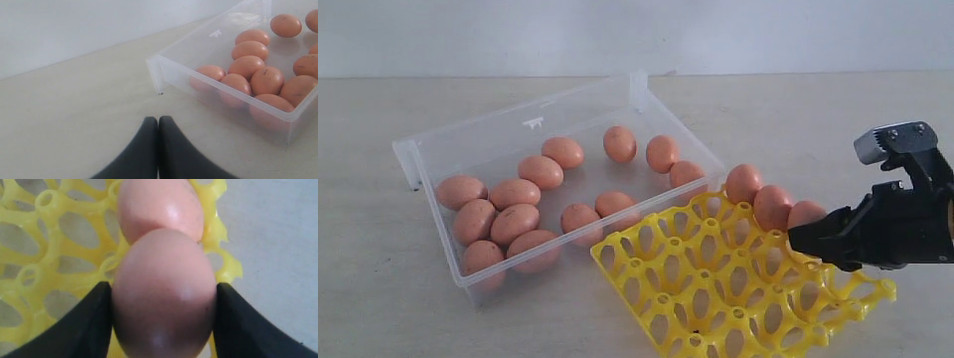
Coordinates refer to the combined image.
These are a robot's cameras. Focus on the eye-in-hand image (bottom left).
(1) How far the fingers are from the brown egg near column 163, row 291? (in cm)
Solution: 3.1
